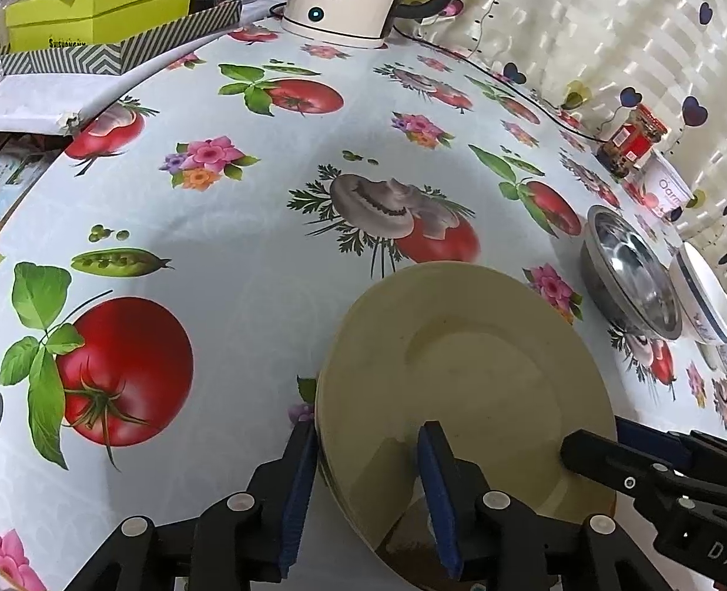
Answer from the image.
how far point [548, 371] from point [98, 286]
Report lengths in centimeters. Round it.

Somewhere around 22 cm.

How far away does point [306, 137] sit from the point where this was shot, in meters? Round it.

It's roughly 0.24 m from the lens.

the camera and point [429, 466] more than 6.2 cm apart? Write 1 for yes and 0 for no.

1

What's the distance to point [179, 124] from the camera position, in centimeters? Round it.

About 21 cm.

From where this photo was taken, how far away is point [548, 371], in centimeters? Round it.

Point [548, 371] sits about 16 cm away.

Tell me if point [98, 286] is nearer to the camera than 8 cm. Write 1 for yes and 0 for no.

0

